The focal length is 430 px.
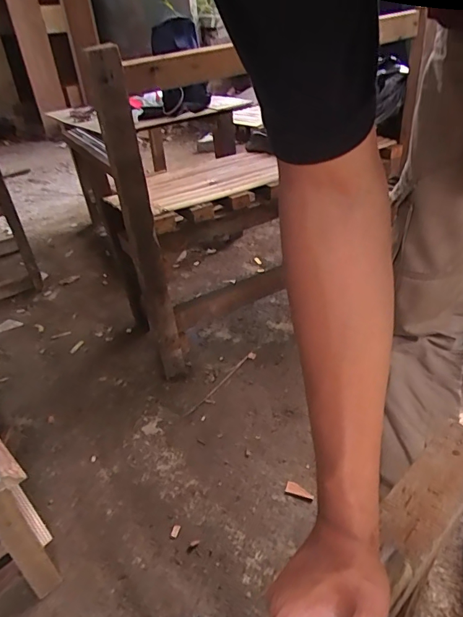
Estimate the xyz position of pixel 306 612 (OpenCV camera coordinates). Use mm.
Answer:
(51, 207, 293)

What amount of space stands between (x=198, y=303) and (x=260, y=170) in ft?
1.359

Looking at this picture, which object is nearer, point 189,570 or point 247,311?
point 189,570

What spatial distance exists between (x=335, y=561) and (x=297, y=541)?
0.569 m

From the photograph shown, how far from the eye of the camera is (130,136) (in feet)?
2.872

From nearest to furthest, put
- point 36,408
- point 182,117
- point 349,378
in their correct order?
point 349,378
point 36,408
point 182,117

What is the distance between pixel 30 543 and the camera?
712 millimetres

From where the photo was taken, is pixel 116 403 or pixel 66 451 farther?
pixel 116 403

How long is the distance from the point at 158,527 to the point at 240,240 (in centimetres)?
125.9

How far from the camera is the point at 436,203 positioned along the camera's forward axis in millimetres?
530

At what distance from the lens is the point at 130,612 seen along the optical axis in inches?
29.07

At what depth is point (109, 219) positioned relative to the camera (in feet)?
3.987

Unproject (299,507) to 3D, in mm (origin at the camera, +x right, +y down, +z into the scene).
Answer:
(137, 397, 861)

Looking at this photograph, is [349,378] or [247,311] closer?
[349,378]

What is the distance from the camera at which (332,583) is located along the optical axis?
11.66 inches

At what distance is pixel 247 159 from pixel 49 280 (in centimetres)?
92.3

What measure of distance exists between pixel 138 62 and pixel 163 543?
938mm

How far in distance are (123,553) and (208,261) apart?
115.0 centimetres

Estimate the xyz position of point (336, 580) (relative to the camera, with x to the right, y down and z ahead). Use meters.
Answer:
(0.072, 0.187, 0.297)

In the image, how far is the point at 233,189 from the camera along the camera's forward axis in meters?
1.103

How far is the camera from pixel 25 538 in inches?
27.57

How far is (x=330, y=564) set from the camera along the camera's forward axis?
30.6cm

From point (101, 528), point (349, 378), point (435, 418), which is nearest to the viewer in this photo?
point (349, 378)
